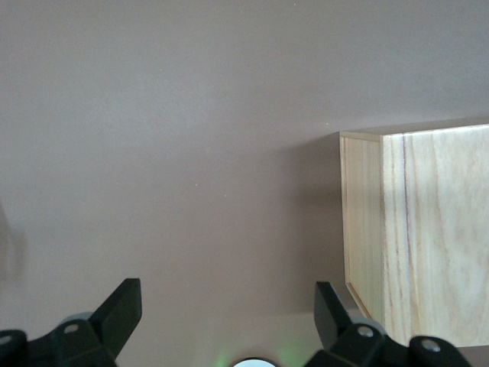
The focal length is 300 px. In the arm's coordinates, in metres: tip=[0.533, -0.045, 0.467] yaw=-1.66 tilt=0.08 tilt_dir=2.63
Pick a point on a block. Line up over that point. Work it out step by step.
Block: pixel (415, 180)
Spot straight below the gripper: (249, 179)
Error right in the image ≈ 0.236 m
Error up in the image ≈ 0.026 m
Image right, in the arm's axes = (cos(yaw), sin(yaw)) = (cos(-1.66), sin(-1.66)) = (-0.089, -0.996)
Image up, in the arm's axes = (-sin(yaw), cos(yaw)) = (0.996, -0.089)
Move = error right × image right + error up × image up = 0.236 × (-0.089, -0.996) + 0.026 × (0.996, -0.089) = (0.005, -0.237) m
Goal = tip + move = (0.533, -0.045) + (0.005, -0.237) = (0.538, -0.282) m
Length of the move = √(0.005² + (-0.237)²) = 0.237 m
Lined up before the move (within 0.02 m)? 0.237 ≥ 0.02, so no
